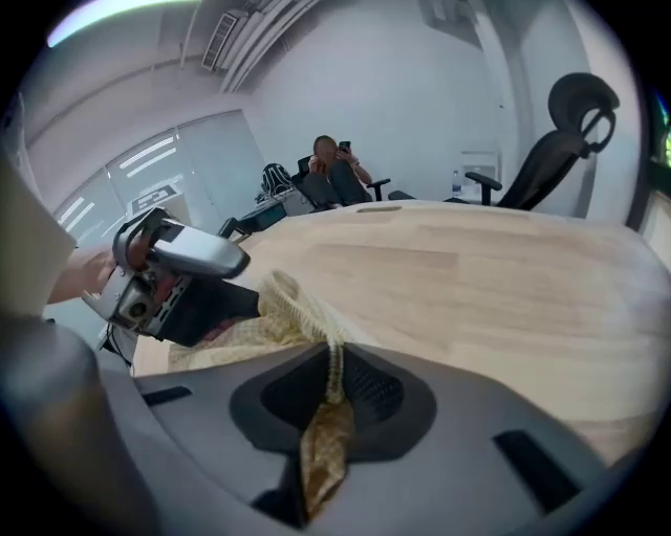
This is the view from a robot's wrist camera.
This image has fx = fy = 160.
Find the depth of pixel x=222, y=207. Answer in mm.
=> 1964 mm.
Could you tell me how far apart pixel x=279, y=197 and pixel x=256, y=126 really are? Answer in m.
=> 1.444 m.
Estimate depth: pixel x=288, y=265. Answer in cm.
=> 27.1 cm.
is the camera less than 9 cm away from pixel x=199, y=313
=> Nope.
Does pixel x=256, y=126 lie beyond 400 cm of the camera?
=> Nope.
